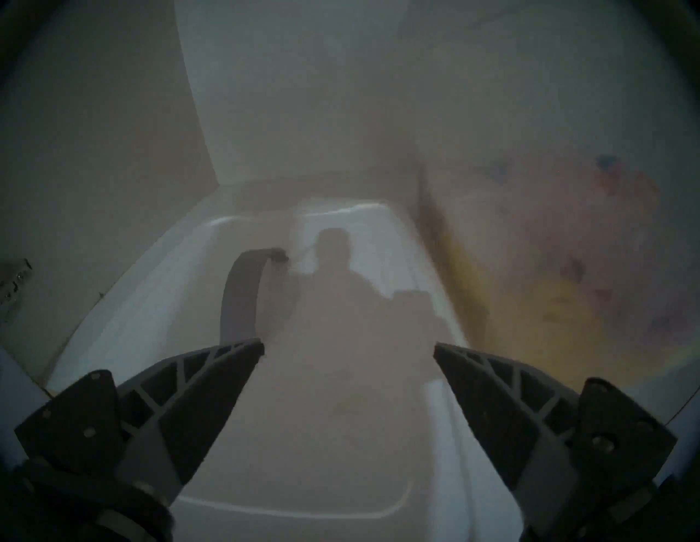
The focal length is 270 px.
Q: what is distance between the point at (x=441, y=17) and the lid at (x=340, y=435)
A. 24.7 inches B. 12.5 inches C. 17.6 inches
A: A
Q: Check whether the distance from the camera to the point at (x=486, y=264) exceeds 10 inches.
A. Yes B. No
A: B
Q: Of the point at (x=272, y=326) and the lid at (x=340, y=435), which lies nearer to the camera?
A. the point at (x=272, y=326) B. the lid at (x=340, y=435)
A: B
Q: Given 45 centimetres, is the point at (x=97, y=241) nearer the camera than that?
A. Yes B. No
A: A
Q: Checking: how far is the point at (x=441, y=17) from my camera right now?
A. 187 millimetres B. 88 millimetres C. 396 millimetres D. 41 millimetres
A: C
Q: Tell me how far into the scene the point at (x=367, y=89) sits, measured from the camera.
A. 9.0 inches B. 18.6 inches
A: B
